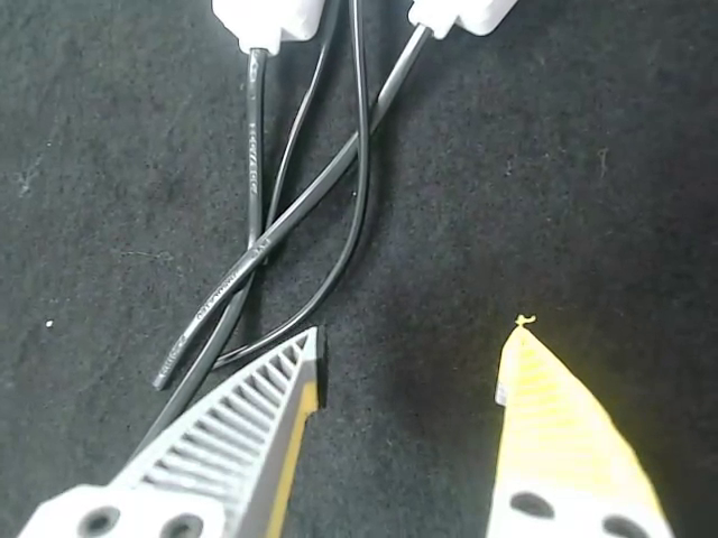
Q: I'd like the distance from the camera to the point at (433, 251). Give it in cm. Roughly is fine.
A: Somewhere near 14 cm.
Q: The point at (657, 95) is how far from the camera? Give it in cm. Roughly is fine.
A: Maybe 13 cm.
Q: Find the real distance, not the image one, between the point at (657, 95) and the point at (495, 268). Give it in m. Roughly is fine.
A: I get 0.06 m.
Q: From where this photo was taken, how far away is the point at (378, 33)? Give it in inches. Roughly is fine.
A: Estimated at 6 in.
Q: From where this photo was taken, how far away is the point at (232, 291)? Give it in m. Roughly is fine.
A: Around 0.15 m.
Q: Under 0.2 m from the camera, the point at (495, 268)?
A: Yes
